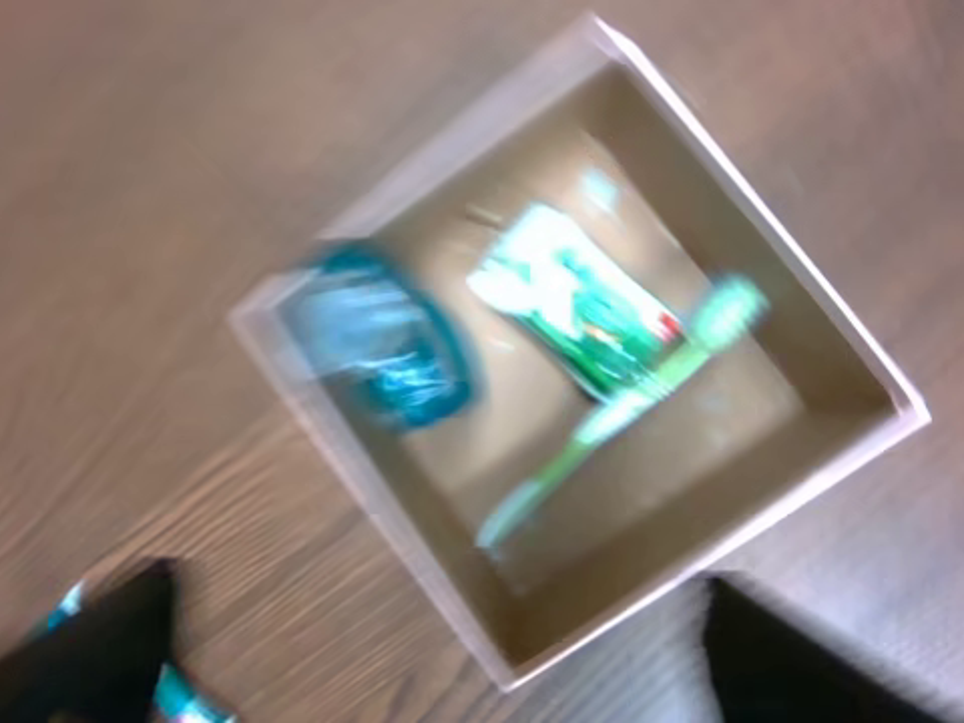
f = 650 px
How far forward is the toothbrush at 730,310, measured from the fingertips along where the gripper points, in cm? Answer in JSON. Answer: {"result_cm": 22.5}
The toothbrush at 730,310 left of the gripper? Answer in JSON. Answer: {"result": false}
